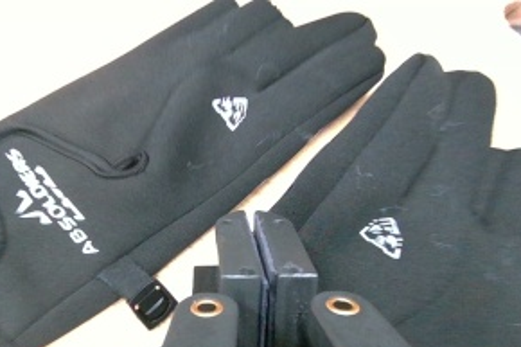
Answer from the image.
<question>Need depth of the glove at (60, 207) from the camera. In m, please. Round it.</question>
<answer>That's 0.14 meters.</answer>
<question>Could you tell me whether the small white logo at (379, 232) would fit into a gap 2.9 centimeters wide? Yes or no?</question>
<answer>Yes</answer>
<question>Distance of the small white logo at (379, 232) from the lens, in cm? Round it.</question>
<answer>About 13 centimeters from the camera.</answer>
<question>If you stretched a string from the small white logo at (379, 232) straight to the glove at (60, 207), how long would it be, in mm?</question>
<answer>Just about 111 millimeters.</answer>
